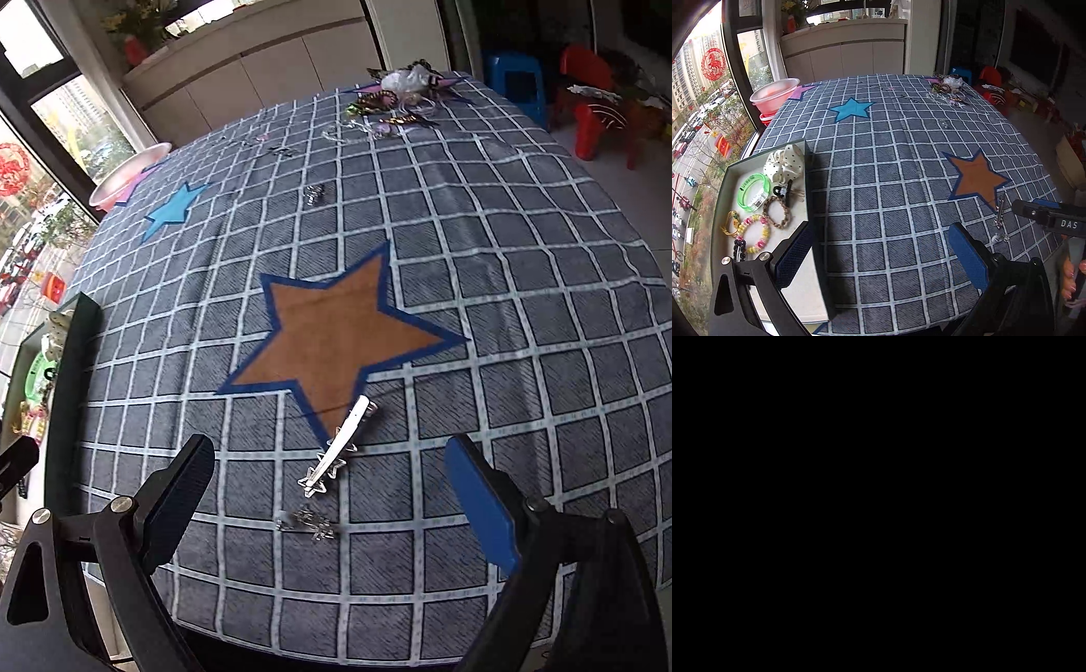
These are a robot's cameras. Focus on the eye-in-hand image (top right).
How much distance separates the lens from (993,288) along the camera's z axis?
4.3cm

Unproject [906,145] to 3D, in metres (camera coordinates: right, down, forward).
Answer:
(0.047, -0.059, 0.296)

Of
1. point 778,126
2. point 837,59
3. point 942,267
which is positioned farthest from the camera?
point 837,59

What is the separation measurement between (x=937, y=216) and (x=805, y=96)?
542mm

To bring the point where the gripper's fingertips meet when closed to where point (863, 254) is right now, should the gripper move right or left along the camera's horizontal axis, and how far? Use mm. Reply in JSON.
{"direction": "left", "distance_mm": 22}

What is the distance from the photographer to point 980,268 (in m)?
0.059

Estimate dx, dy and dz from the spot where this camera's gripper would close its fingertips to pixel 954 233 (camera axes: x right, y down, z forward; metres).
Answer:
(0.050, 0.004, -0.034)

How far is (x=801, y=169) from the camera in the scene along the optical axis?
0.235m

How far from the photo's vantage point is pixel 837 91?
18.32 inches

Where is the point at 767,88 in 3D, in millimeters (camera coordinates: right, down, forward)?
(-908, -705, 883)

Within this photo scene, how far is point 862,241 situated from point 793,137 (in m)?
0.281

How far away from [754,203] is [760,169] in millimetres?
93

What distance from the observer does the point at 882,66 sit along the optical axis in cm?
125.6

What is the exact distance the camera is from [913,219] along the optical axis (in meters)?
0.212

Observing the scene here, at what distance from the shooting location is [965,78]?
1298 mm

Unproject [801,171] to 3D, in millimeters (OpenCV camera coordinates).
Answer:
(-129, -8, 236)

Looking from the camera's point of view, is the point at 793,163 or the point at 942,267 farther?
the point at 793,163

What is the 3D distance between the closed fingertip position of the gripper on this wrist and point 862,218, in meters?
0.091

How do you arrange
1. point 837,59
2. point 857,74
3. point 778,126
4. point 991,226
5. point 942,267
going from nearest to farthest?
1. point 942,267
2. point 991,226
3. point 778,126
4. point 837,59
5. point 857,74

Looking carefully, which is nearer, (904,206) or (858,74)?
(904,206)

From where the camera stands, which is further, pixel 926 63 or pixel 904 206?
pixel 926 63

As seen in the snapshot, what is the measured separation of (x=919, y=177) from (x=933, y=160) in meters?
0.052

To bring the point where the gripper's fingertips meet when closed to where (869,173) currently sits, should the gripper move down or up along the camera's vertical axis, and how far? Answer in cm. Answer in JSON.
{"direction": "up", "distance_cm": 4.0}

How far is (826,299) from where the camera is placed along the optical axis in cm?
12.8

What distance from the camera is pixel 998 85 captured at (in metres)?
1.259

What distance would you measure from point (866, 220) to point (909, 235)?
0.062m

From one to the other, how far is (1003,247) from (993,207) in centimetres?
7.1
